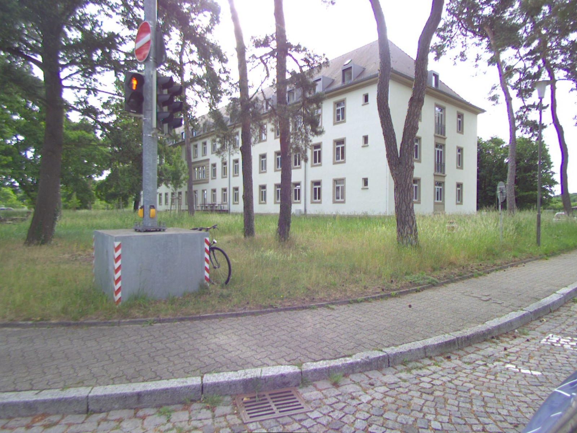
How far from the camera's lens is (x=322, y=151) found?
34.3 meters

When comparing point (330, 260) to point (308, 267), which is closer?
point (308, 267)

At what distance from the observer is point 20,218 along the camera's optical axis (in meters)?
14.2

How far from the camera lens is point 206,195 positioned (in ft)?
172

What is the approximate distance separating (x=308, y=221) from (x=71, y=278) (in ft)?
54.4

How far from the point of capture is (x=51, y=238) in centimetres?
1124

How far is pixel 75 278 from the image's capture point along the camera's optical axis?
6.19 m

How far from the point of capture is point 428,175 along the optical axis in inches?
1289

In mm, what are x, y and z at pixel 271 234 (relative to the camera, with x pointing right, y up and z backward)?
(-583, -600, -12239)

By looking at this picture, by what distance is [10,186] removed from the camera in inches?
1427

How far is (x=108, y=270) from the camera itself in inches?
198

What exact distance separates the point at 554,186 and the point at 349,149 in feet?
213

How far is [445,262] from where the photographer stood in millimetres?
8348

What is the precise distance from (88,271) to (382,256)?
5865mm

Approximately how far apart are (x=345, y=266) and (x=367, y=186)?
78.0ft

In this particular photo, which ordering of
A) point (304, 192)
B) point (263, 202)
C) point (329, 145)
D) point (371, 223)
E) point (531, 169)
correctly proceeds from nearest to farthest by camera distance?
point (371, 223)
point (329, 145)
point (304, 192)
point (263, 202)
point (531, 169)

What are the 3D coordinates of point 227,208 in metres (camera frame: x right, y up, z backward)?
(-8.20, 1.05, -47.86)

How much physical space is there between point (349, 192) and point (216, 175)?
24.1 m

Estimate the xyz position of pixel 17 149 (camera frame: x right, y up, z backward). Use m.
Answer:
(-29.05, 6.90, -37.51)

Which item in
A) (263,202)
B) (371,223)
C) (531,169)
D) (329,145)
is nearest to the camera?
(371,223)

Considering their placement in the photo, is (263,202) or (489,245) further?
(263,202)

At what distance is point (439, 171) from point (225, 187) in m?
26.9

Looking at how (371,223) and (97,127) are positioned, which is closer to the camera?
(97,127)
